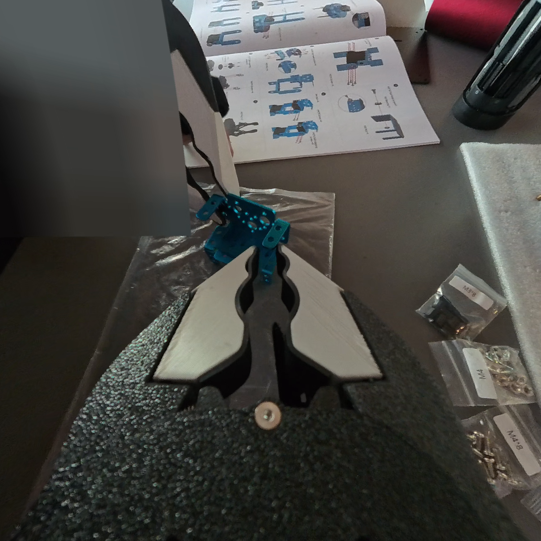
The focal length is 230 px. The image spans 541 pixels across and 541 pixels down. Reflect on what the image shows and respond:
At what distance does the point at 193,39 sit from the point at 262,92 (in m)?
0.178

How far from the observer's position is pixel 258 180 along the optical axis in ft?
0.772

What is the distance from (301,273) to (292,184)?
0.154 meters

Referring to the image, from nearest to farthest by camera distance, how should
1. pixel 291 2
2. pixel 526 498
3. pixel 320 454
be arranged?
pixel 320 454
pixel 526 498
pixel 291 2

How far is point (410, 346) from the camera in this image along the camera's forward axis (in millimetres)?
166

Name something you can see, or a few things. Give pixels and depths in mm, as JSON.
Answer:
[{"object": "open instruction booklet", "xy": [322, 88], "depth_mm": 286}]

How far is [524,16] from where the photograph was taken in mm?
187

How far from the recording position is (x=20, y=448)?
0.500 feet

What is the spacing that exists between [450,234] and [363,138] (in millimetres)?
136

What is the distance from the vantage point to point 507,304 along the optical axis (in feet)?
0.562

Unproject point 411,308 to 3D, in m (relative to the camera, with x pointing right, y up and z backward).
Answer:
(0.110, -0.029, -0.177)

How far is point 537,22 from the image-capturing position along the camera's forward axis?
0.594 ft

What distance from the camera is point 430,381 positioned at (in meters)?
0.062

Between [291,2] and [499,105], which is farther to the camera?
[291,2]

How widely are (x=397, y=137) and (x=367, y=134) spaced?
32 mm

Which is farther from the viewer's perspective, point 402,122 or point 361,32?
point 361,32

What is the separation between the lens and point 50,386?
0.167 m

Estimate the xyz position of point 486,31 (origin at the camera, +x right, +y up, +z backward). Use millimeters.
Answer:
(266, 295, -279)
